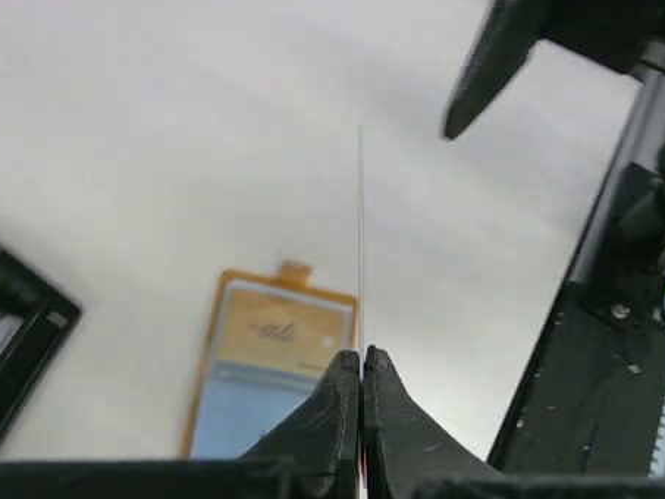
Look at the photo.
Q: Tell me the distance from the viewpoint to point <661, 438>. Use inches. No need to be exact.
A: Around 18 in.
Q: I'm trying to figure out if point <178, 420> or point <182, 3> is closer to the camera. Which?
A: Point <178, 420>, it seems.
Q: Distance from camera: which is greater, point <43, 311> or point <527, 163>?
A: It's point <527, 163>.
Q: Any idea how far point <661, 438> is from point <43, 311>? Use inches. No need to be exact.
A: Just about 18 in.
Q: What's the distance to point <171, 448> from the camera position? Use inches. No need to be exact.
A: I'd estimate 14 in.
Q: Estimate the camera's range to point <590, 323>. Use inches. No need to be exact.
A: Looks like 19 in.
